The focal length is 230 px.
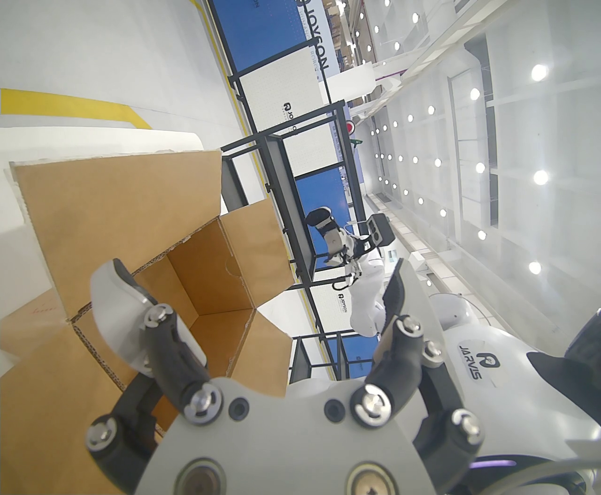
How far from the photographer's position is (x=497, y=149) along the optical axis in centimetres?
356.1

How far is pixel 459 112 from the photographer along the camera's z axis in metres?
3.978

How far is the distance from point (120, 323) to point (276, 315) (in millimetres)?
2594

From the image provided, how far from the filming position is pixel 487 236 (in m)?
4.169

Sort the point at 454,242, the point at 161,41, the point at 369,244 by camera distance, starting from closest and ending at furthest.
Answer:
1. the point at 369,244
2. the point at 161,41
3. the point at 454,242

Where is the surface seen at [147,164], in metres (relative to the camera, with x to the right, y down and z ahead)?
(-0.141, -0.088, 0.222)

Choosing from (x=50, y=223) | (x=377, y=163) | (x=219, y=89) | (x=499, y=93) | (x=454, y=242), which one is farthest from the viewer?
(x=377, y=163)

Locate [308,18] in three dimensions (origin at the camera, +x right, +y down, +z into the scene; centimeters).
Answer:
(22.8, -254.7, 230.7)

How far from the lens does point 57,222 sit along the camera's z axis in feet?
0.486

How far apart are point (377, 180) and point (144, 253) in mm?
6853

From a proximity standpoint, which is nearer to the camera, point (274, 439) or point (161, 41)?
point (274, 439)

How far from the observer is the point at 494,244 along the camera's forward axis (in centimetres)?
409.0

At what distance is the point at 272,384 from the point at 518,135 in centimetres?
496.6

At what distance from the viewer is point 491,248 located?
4148 millimetres

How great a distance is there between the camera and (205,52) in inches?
89.03

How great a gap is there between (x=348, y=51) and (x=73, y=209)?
5.676 m

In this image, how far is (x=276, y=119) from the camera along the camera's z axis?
2.768 m

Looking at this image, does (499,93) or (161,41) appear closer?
(161,41)

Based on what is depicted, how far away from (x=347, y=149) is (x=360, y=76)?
160.04 inches

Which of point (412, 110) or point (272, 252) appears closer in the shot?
point (272, 252)

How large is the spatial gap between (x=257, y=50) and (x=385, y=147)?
14.608ft

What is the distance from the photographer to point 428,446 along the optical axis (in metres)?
0.061

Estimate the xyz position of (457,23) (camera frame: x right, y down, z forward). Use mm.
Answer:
(2552, -3419, 2983)
